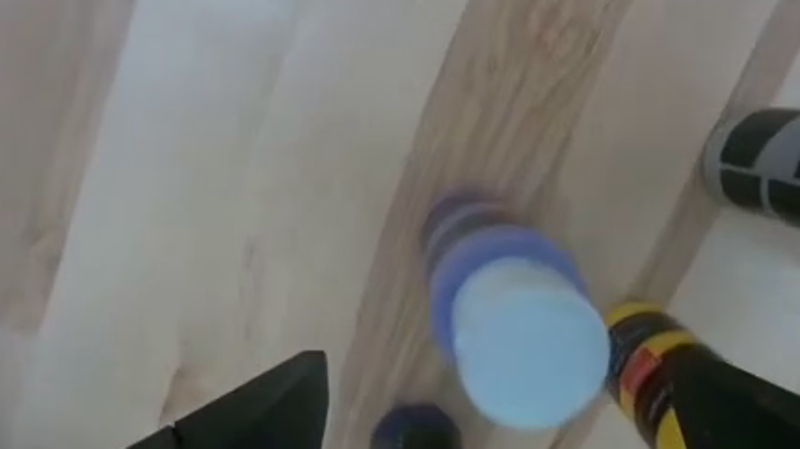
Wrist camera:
Query: Move the end effector until it points at the small blue bottle at x=505, y=312 — how far in each direction, sideways and vertical? Use centimetres.
Result: 0.3 centimeters to the left, 1.5 centimeters up
Query: What is the distance between the camera and the small blue bottle at x=505, y=312?
Options: 5.9 centimeters | 17.2 centimeters | 10.0 centimeters
Result: 10.0 centimeters
